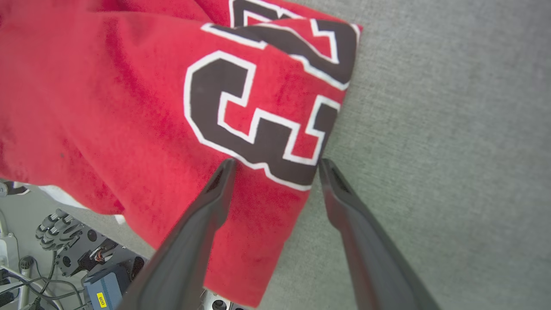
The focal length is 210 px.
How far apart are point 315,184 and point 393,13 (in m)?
0.10

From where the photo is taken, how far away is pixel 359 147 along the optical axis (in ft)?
0.37

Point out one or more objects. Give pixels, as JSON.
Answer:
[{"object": "garment", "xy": [107, 107]}]

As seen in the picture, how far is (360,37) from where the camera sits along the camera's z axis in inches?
4.08

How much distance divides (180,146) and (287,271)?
104 millimetres

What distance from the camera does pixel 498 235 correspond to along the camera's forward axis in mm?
105

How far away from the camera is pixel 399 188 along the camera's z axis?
111 millimetres

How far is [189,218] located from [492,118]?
145 millimetres

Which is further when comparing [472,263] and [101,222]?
[101,222]

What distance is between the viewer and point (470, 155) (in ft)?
0.34

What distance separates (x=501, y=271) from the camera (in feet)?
0.35

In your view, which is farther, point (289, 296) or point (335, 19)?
point (289, 296)

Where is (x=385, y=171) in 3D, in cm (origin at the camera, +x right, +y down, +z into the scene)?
(5.9, 1.0, 11.1)

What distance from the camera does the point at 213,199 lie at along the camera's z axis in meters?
0.08

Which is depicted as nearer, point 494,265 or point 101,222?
point 494,265

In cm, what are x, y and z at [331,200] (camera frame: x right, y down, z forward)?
(2.3, 2.0, 8.5)

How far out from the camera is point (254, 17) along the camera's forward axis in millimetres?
107

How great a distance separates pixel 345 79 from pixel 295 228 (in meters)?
0.09
